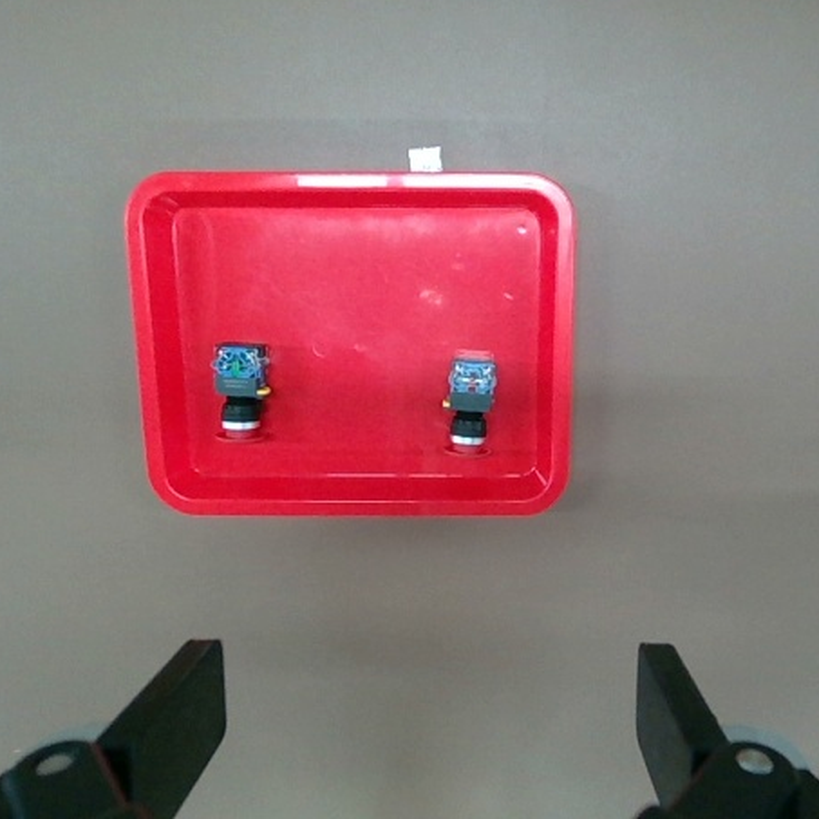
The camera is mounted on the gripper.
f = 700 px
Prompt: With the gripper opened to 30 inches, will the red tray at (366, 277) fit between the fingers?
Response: Yes.

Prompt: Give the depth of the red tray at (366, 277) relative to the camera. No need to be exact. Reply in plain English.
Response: The z-distance from the camera to the red tray at (366, 277) is 0.55 meters.

